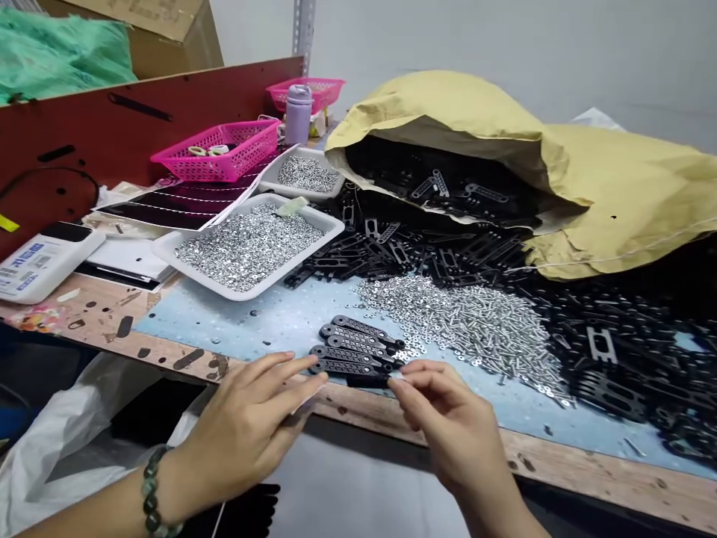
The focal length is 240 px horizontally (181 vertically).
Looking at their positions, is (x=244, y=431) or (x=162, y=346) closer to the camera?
(x=244, y=431)

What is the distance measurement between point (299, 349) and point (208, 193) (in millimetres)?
467

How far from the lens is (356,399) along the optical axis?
0.270 m

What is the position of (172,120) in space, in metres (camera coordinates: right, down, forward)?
(-0.355, -0.379, 0.387)

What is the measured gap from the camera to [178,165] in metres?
0.383

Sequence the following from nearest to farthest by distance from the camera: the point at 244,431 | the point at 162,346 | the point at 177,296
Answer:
the point at 244,431
the point at 162,346
the point at 177,296

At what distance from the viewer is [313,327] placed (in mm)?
315

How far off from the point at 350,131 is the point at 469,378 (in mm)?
505

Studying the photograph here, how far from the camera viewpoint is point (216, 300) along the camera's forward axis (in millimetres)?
302

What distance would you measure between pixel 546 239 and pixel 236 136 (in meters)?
0.726

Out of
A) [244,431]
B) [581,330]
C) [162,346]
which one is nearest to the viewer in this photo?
[244,431]

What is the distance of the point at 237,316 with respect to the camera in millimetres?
293

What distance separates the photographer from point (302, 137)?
0.672 metres

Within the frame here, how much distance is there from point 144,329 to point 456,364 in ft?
1.336

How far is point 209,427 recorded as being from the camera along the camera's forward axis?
0.161 m

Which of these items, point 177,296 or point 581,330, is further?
point 581,330

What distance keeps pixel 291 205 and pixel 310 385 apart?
34.6cm

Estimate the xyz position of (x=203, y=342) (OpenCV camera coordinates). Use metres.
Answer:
(-0.190, 0.121, 0.256)

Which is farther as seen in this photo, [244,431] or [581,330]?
[581,330]

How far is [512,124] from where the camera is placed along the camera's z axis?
445 millimetres

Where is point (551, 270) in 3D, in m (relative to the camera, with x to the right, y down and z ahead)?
(0.295, 0.004, 0.443)

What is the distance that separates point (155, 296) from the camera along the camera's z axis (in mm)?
277

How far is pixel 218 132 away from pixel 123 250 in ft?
1.456
